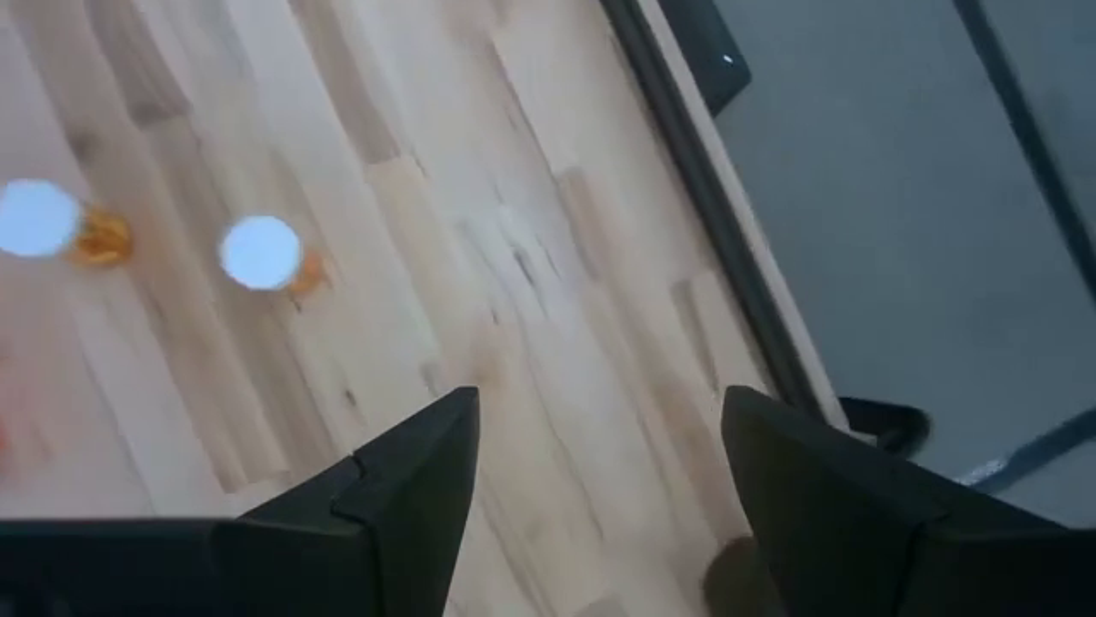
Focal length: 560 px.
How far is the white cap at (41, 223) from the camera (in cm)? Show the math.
Actual size ≈ 4.4 cm
Edges: (41, 180), (41, 256)
Size in pixels = 256 − 180 = 76 px
Depth = focal length × actual size ÷ size in pixels = 560 × 4.4 ÷ 76 = 32.4 cm
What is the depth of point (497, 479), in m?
0.407
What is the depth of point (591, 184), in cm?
43.4
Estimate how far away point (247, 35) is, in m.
0.404
